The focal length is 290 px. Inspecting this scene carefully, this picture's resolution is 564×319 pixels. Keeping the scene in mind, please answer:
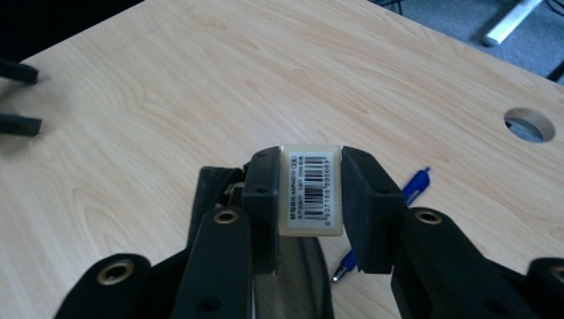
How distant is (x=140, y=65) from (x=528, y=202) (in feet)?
1.545

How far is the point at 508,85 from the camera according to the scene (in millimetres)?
347

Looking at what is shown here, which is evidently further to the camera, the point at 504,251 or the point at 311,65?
the point at 311,65

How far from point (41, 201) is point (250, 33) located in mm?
325

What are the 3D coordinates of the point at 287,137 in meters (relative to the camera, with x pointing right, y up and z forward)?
(0.007, 0.024, 0.318)

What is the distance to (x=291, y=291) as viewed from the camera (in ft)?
0.768

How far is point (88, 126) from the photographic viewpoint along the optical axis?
13.24 inches

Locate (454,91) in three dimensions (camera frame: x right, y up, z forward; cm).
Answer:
(20.8, 8.2, 34.6)

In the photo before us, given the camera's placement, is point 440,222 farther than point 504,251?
No

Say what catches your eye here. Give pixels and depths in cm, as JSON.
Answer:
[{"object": "blue pen", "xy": [417, 185], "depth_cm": 27.1}, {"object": "small white eraser", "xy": [310, 190], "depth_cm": 10.5}]

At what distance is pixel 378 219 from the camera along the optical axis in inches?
3.00

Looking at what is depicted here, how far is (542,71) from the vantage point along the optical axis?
3.786 feet

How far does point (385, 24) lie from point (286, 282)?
0.377 metres

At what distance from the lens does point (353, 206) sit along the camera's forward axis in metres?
0.089

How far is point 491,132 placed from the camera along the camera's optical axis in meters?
0.312

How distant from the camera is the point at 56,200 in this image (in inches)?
11.35

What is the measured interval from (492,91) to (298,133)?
24.1cm

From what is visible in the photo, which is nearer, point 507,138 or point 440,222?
point 440,222
